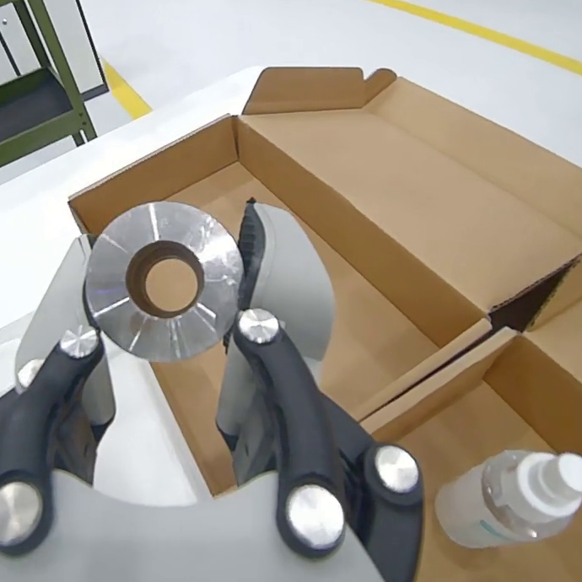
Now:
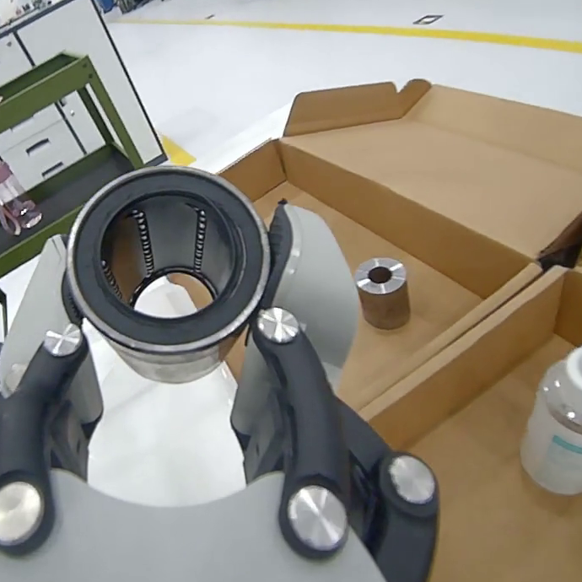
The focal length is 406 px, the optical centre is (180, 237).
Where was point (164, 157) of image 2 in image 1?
[105, 88]
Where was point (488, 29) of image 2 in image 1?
[447, 11]
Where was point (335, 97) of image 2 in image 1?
[304, 77]
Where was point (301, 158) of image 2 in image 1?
[258, 143]
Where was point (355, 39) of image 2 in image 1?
out of view
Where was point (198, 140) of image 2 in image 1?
[145, 76]
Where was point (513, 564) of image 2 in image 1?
out of view
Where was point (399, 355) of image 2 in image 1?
[333, 380]
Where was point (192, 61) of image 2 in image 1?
out of view
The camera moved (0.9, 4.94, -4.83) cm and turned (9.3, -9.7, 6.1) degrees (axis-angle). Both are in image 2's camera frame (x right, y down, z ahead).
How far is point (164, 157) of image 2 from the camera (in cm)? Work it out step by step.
In image 1: (105, 88)
Lens distortion: small
Corrected for the turn = (105, 88) rotated by (-9.3, 9.7, -6.1) degrees = (165, 166)
Parallax in y = 166 − 157 = 9 px, too small to triangulate
Depth by eye ≈ 220.0 cm
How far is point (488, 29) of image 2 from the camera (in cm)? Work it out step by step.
In image 1: (447, 11)
Lens distortion: too large to triangulate
Depth by eye ≈ 184.7 cm
